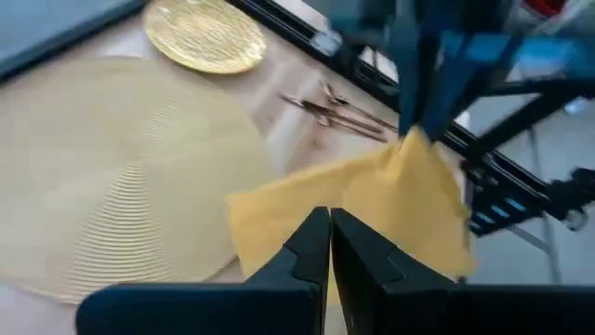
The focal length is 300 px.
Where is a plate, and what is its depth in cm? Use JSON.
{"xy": [201, 31], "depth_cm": 57.4}
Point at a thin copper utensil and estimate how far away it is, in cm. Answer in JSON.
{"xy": [337, 100], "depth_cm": 62.5}
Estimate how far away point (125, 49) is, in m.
0.489
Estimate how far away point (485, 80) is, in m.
0.191
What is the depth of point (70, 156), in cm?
37.3
